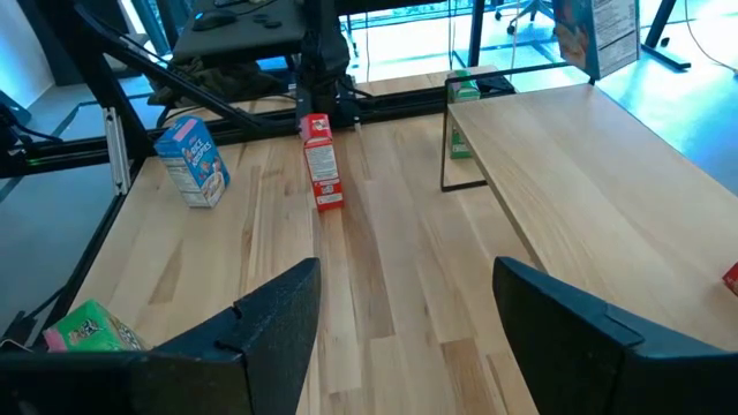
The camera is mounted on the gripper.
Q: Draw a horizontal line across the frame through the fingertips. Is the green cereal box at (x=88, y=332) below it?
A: yep
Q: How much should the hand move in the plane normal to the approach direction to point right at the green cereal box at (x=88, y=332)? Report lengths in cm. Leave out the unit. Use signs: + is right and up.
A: (-25.1, -14.9)
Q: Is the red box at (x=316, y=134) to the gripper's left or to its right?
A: left
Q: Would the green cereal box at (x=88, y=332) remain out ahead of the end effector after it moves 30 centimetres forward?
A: nope
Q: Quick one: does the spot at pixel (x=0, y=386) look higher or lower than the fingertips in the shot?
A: lower
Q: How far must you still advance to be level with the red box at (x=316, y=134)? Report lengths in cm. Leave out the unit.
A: 40.7
